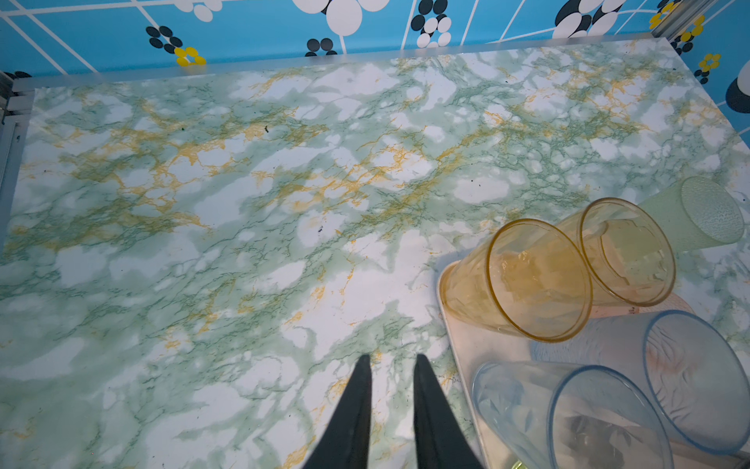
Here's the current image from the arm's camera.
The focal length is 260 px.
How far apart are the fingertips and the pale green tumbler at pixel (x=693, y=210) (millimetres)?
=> About 393 mm
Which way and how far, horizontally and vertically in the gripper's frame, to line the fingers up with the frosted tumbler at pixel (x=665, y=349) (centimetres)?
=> Right: 24.1 cm; down: 11.4 cm
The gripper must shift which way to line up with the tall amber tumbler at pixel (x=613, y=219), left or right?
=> Right
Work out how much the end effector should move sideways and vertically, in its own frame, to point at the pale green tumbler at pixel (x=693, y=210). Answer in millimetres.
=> Right: 338 mm; down: 38 mm
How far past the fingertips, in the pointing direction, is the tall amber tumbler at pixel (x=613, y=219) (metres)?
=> About 0.148 m
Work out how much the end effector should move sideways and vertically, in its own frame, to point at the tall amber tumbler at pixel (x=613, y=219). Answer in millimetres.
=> Right: 203 mm; down: 21 mm
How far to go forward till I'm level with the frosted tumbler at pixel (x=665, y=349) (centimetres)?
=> About 9.3 cm
